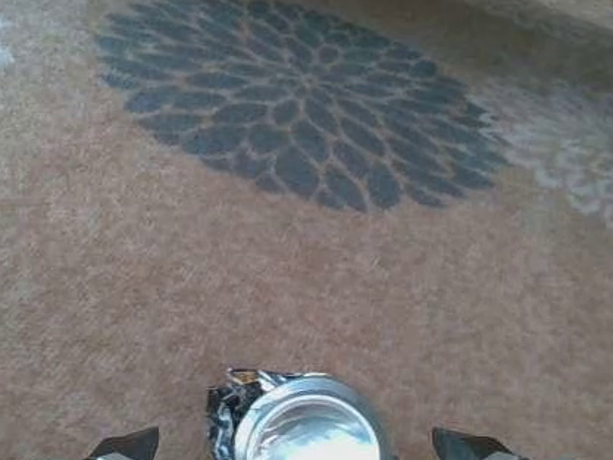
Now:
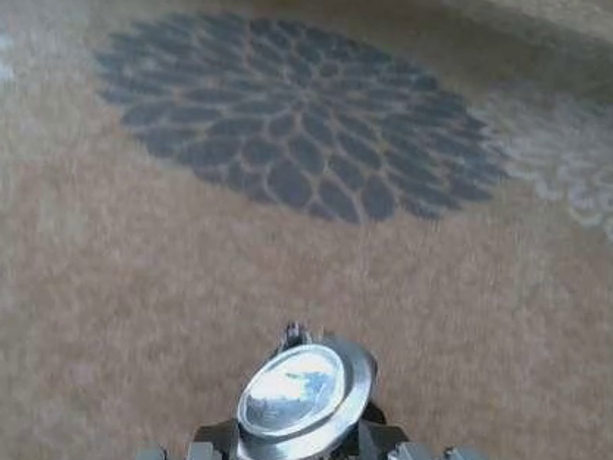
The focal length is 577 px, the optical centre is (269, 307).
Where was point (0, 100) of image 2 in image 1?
[2, 85]
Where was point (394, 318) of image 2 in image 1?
[405, 306]
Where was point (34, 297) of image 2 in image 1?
[51, 288]
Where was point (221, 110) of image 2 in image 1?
[224, 96]
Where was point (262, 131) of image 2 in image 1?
[266, 117]
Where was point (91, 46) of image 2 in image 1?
[90, 28]
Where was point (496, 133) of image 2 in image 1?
[495, 119]
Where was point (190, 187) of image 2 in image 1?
[198, 175]
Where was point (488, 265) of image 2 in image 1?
[493, 253]
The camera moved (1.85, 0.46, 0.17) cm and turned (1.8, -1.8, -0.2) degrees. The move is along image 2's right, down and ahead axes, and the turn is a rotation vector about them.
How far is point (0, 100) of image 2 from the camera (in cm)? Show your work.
Same point in image 1: (2, 85)
Lens distortion: small
Without the rotation = (2, 85) rotated by (-1.8, 1.8, 0.2) degrees = (27, 108)
Parallax in x = 27 - 0 = 27 px
Pixels from centre = 27 - 269 = -242 px
Depth = (focal length * move right - pixels from centre * move ahead) / parallax = (577 * 1.85 - (-242) * 0.17) / 27 = (1067.45 - (-41.14)) / 27 = 1108.59 / 27 = 41.1 cm
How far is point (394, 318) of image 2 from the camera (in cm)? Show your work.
Same point in image 1: (405, 306)
Lens distortion: small
Without the rotation = (405, 306) rotated by (-1.8, 1.8, 0.2) degrees = (424, 325)
Parallax in x = 424 - 394 = 30 px
Pixels from centre = 424 - 269 = 155 px
Depth = (focal length * move right - pixels from centre * move ahead) / parallax = (577 * 1.85 - 155 * 0.17) / 30 = (1067.45 - 26.35) / 30 = 1041.1 / 30 = 34.7 cm
